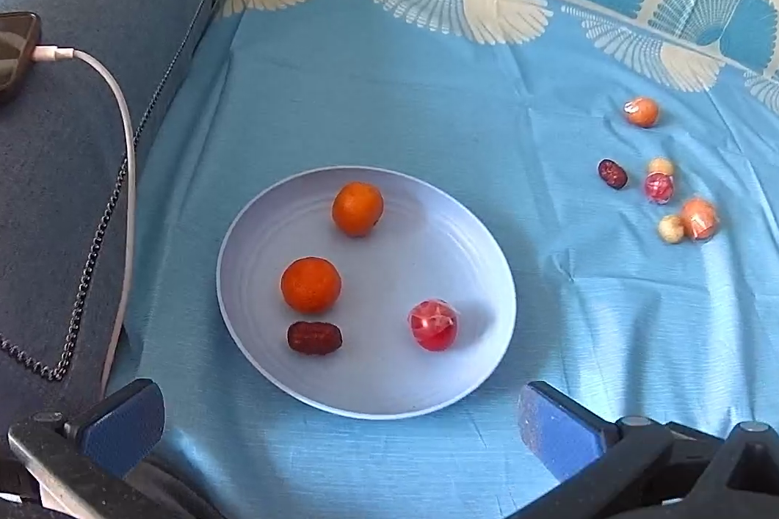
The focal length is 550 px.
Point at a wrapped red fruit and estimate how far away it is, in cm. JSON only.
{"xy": [432, 325], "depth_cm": 34.2}
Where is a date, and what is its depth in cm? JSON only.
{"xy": [315, 336], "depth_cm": 33.3}
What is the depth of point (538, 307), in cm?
38.9
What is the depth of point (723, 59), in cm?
70.3
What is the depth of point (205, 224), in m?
0.375
